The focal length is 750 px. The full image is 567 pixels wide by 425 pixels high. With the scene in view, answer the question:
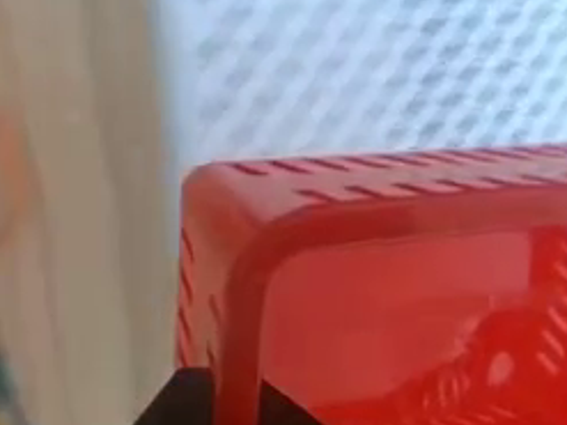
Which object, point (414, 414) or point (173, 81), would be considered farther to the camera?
point (173, 81)

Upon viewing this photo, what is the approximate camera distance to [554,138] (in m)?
0.290

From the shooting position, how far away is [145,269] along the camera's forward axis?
0.354m

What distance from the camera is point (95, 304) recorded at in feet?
1.122

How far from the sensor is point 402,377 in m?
0.164

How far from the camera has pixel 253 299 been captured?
8.0 cm

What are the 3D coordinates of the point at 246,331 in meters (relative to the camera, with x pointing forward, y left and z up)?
(0.081, 0.004, -0.013)

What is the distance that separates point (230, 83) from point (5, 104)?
140mm

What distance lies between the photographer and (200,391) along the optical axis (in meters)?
0.092

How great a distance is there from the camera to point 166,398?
0.090 m

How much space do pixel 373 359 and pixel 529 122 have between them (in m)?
0.151

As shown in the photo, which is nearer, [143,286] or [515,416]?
[515,416]

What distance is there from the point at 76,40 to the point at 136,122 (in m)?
0.046

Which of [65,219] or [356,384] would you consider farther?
[65,219]

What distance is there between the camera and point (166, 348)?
0.367 meters

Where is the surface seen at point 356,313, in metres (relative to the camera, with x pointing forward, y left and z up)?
(0.155, -0.014, -0.021)

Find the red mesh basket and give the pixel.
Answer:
(529, 350)

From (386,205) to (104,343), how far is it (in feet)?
0.945
